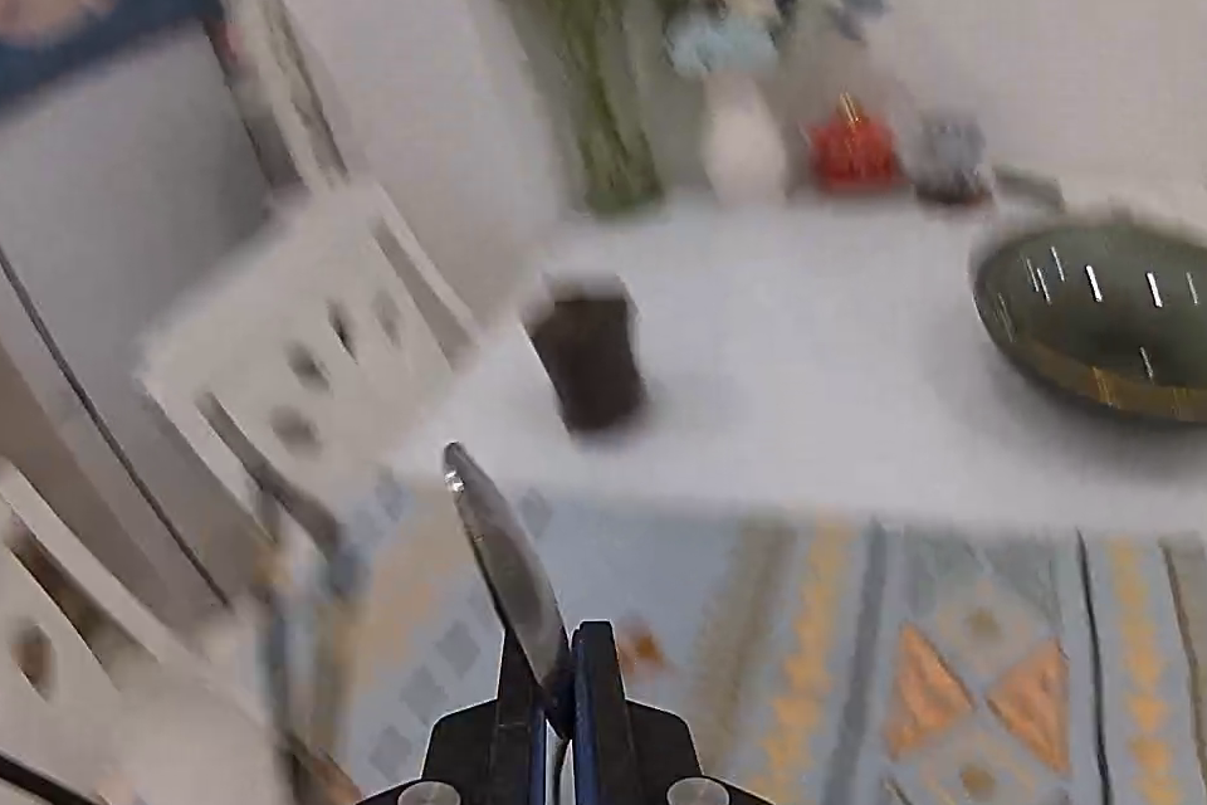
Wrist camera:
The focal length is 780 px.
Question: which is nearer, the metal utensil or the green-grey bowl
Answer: the metal utensil

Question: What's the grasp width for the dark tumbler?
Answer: My estimate is 68 millimeters.

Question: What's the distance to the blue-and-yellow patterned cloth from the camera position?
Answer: That's 346 millimeters.

